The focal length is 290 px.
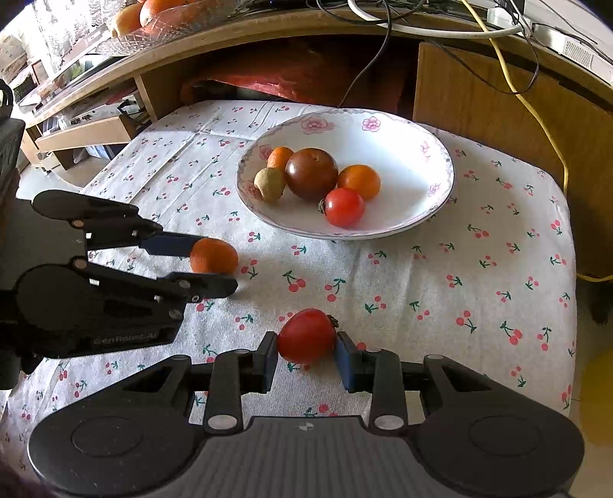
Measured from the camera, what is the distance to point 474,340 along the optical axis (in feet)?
0.511

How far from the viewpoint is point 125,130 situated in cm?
35.1

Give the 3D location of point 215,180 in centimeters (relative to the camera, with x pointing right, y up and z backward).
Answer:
(-9.8, 9.4, -28.0)

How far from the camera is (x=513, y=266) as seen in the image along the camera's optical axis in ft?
0.586

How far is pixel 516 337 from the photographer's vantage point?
0.491ft

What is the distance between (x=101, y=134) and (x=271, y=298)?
1.601 ft

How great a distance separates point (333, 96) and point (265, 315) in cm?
31.5

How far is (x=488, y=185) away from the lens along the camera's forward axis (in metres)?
0.224

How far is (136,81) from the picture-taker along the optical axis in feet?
1.062

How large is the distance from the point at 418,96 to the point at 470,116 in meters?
0.062

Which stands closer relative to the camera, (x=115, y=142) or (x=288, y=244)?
(x=288, y=244)

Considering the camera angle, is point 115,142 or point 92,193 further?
point 115,142

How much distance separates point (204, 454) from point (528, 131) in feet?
1.182

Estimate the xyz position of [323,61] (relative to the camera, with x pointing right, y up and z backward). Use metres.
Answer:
(0.022, 0.303, -0.332)

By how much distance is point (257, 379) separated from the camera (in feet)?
0.305

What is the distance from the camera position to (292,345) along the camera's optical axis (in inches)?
5.43

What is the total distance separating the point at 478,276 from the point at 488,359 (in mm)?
62

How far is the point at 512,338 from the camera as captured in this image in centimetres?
15.0

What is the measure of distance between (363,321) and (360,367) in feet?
0.268

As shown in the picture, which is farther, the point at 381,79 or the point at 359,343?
the point at 381,79

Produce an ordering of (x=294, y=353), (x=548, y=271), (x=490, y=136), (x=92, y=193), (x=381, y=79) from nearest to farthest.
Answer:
1. (x=294, y=353)
2. (x=548, y=271)
3. (x=490, y=136)
4. (x=92, y=193)
5. (x=381, y=79)

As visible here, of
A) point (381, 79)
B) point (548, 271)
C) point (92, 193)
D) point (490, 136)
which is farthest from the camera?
point (381, 79)

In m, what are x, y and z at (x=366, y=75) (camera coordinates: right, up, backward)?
(0.092, 0.308, -0.367)
